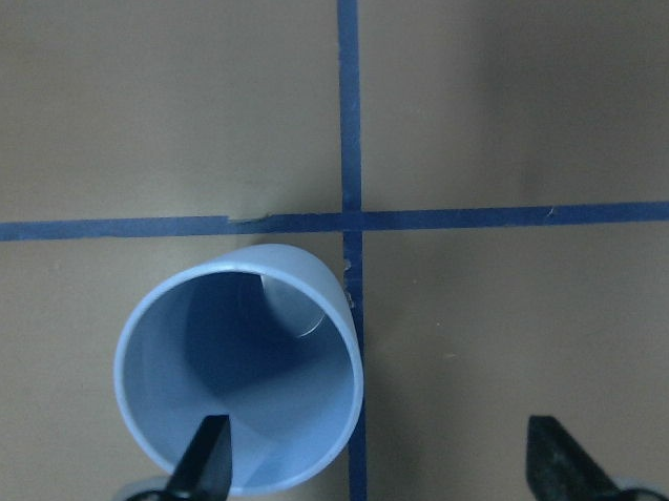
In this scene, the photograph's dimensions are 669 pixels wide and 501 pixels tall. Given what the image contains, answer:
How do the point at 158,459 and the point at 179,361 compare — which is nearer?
the point at 158,459

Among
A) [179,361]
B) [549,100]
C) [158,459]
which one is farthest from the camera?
[549,100]

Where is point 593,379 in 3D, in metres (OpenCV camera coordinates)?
(0.138, 0.069, 0.257)

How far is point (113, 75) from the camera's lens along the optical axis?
0.238 metres

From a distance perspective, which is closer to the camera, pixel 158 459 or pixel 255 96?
pixel 158 459

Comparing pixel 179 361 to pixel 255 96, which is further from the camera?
pixel 255 96

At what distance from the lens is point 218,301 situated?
0.238 m

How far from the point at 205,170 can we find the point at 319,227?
0.209 feet

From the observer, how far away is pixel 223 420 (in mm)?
140

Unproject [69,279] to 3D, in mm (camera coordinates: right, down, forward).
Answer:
(-139, 15, 256)

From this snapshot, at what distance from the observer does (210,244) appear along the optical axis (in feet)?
0.823

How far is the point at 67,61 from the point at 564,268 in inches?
10.50

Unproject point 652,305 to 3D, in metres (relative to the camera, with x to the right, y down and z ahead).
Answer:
(0.164, 0.028, 0.249)

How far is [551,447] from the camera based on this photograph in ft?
0.420

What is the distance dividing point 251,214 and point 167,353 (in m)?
0.085

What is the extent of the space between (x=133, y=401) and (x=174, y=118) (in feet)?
0.461

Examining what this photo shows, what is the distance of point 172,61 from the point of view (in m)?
0.236

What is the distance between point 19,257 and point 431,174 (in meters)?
0.217

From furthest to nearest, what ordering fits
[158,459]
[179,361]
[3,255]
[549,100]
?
[3,255] > [549,100] > [179,361] > [158,459]

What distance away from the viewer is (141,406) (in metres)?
0.164

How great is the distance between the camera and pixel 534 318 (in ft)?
0.828

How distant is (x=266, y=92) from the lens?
237mm

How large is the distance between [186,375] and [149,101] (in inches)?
5.27
